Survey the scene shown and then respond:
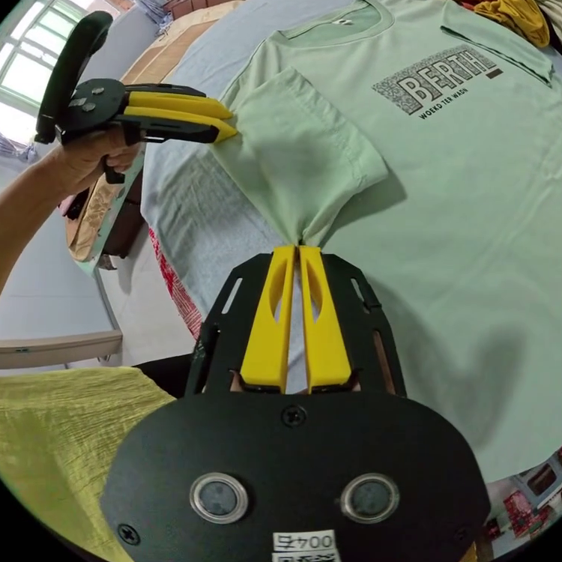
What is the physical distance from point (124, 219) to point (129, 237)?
24.4cm

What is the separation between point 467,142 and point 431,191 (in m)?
0.091

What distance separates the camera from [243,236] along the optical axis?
0.247m

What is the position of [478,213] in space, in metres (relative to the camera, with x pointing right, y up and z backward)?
(0.204, 0.065, -0.146)

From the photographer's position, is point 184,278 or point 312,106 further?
point 184,278

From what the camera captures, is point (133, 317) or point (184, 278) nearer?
point (184, 278)

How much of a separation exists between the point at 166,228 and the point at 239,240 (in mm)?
145

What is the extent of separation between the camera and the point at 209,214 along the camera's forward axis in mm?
270

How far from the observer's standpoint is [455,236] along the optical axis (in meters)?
0.158

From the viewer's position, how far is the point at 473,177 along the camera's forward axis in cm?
14.4

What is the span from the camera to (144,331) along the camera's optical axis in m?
1.811

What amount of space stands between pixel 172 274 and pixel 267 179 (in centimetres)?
19.7

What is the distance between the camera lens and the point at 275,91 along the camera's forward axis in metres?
0.221

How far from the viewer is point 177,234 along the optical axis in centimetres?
29.1

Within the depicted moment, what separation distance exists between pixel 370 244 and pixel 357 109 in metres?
0.174

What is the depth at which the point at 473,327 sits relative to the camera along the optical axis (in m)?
0.151

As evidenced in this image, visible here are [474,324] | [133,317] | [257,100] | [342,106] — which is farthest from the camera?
[133,317]

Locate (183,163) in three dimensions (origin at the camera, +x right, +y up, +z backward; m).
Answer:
(-0.169, 0.190, -0.295)

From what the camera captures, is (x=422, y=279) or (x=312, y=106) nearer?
(x=422, y=279)

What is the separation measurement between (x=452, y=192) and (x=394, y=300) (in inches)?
5.17

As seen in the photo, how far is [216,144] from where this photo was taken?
0.244 metres

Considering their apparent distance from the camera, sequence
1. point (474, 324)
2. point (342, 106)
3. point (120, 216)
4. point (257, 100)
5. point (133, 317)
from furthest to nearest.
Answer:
point (133, 317) > point (120, 216) > point (257, 100) > point (342, 106) > point (474, 324)

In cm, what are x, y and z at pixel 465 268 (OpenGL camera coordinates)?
(18.1, 0.7, -15.5)
